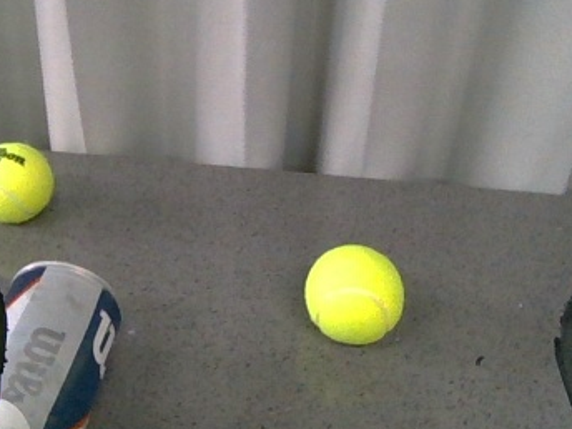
(1) Measure the gap from the fingertips to the can at column 62, row 313.
1: 30.2 cm
2: 48.9 cm
3: 18.6 cm
Solution: 1
